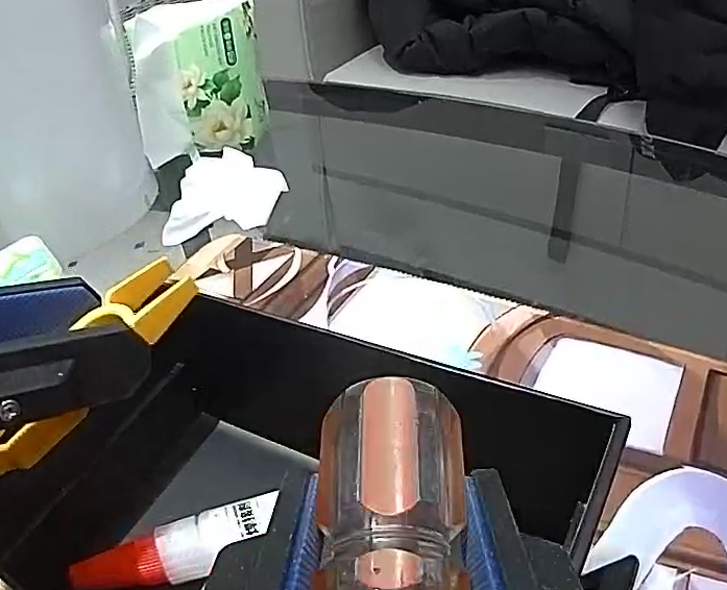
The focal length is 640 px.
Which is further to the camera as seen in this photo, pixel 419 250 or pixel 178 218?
pixel 178 218

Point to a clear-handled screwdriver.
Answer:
(387, 519)

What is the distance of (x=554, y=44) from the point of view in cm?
73.9

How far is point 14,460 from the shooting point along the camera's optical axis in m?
0.140

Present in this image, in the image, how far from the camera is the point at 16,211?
14.83 inches

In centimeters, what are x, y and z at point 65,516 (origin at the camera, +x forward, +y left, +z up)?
(20.5, 11.0, -7.9)

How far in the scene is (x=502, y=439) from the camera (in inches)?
7.23

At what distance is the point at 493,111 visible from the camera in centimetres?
53.1

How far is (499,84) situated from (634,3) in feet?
0.683

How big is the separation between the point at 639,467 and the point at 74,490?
216 millimetres

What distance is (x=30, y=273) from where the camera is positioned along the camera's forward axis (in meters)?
0.320

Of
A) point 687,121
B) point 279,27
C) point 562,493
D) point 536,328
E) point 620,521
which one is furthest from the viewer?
point 279,27

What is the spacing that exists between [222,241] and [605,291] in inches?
8.95

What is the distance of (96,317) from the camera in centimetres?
15.4

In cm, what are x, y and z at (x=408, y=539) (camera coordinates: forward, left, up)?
(9.9, -0.7, -4.0)

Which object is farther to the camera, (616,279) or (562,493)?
(616,279)

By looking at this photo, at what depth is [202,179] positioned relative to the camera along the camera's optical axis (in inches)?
16.22

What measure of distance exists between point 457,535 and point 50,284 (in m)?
0.126
